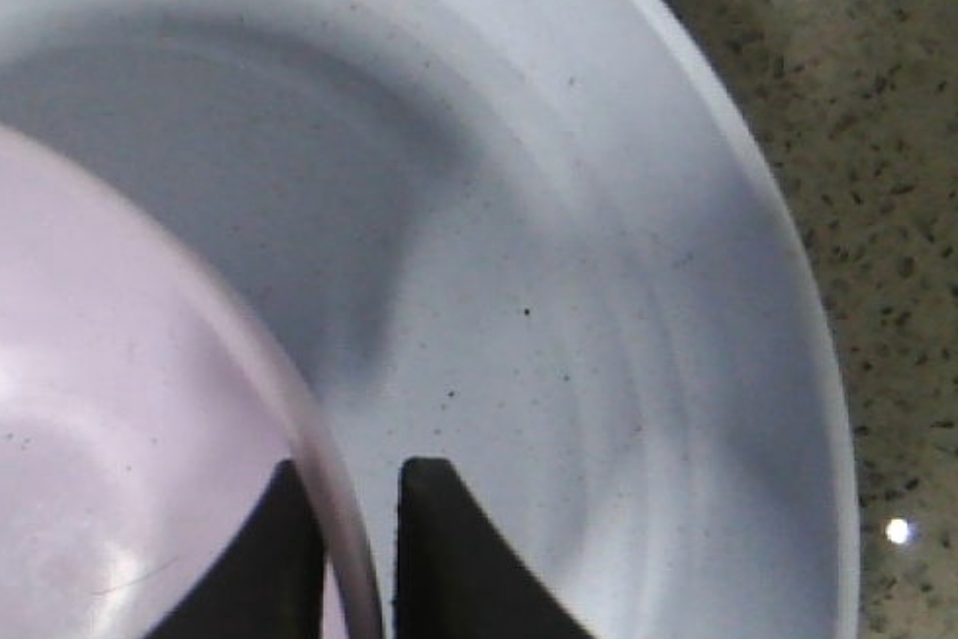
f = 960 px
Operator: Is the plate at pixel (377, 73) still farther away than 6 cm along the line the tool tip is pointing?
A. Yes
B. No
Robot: B. No
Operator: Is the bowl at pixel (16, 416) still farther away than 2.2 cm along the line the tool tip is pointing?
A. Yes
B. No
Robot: A. Yes
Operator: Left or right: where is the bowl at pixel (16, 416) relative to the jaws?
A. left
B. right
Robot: A. left
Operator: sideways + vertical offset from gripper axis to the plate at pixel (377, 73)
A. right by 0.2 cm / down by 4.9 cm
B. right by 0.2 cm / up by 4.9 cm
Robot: B. right by 0.2 cm / up by 4.9 cm
